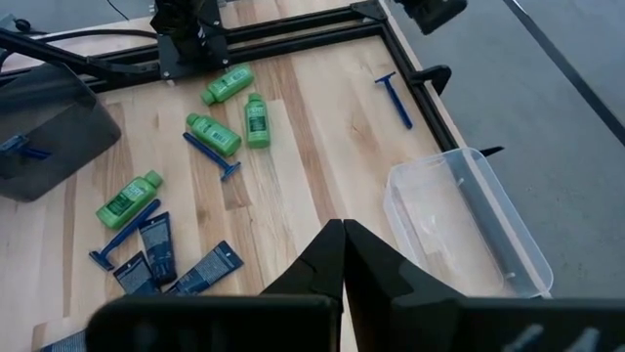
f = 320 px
From the image, the width of the green bottle at pixel column 138, row 194 is estimated at 4.1 centimeters.
The green bottle at pixel column 138, row 194 sits 46.5 centimeters from the camera.
